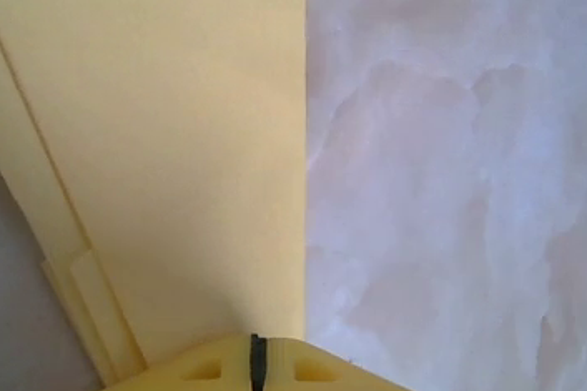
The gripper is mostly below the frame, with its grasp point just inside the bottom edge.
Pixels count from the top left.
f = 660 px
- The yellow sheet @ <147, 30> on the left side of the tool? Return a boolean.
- true
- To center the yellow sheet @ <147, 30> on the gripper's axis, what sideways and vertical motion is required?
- 1.4 cm to the left, 4.8 cm up
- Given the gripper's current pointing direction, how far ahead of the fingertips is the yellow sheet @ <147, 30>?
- about 0.9 cm
